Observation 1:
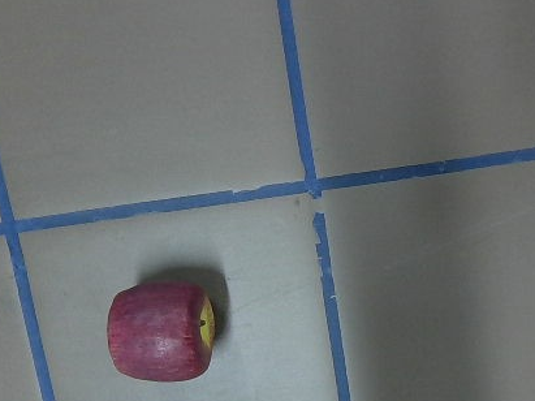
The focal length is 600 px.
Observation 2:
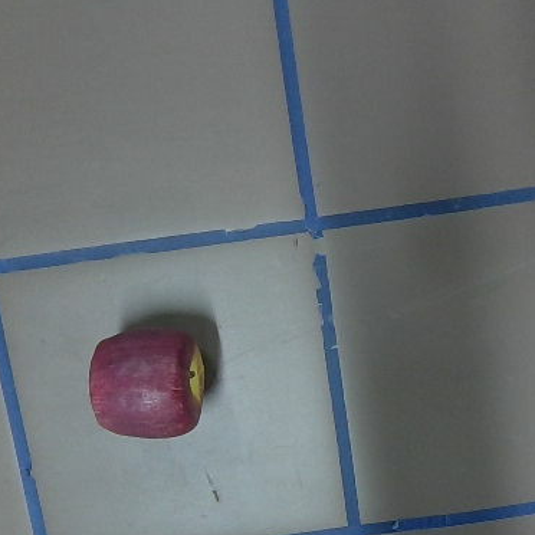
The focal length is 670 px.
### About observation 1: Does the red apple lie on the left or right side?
Left.

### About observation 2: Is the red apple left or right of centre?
Left.

